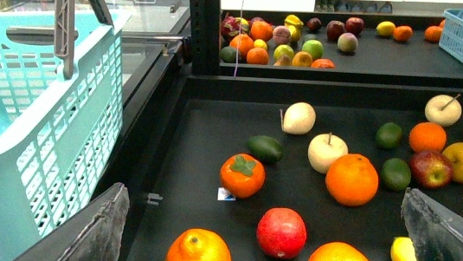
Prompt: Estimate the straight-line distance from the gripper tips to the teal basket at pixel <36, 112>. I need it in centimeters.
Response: 23.8

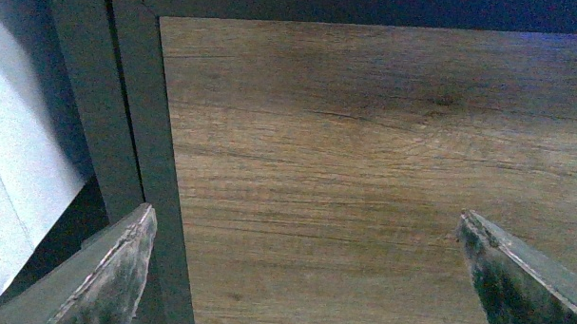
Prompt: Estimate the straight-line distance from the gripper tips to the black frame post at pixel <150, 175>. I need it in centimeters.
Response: 18.9

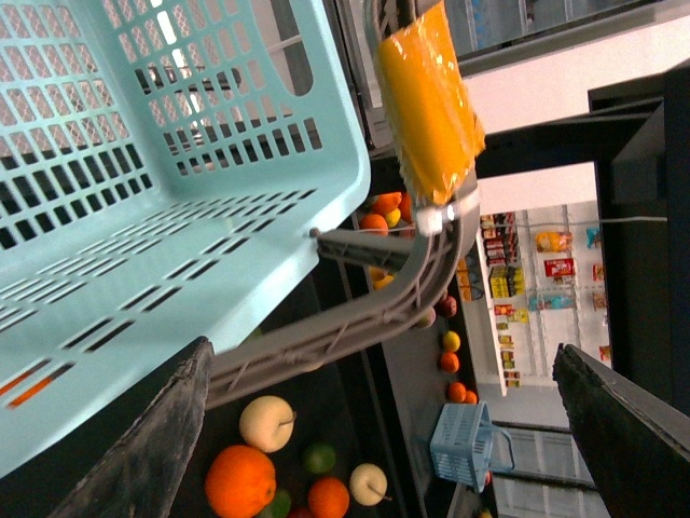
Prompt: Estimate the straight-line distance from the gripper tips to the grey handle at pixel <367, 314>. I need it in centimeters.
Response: 4.4

